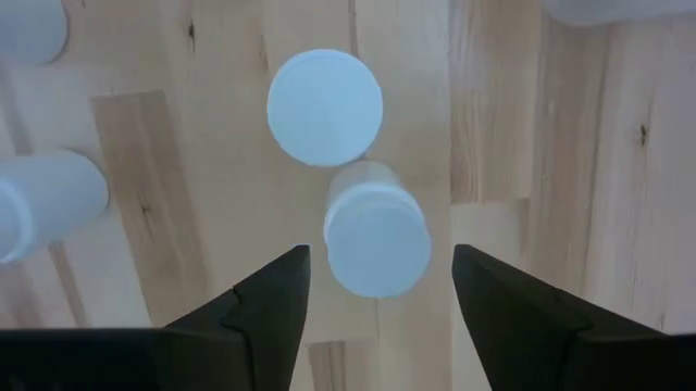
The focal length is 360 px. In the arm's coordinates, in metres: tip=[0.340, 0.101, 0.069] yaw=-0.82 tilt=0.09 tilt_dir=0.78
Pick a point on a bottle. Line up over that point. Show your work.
Bottle: pixel (377, 241)
Spot straight below the gripper: (379, 246)
Error right in the image ≈ 0.000 m
Error up in the image ≈ 0.001 m
Image right, in the arm's axes = (cos(yaw), sin(yaw)) = (cos(-0.82), sin(-0.82)) = (0.682, -0.731)
Image up, in the arm's axes = (-sin(yaw), cos(yaw)) = (0.731, 0.682)
Move = error right × image right + error up × image up = 0.000 × (0.682, -0.731) + 0.001 × (0.731, 0.682) = (0.001, 0.001) m
Target = tip + move = (0.340, 0.101) + (0.001, 0.001) = (0.341, 0.102) m
Length of the move = √(0.001² + 0.001²) = 0.001 m
Lined up before moving (within 0.02 m)? 0.001 < 0.02, so yes
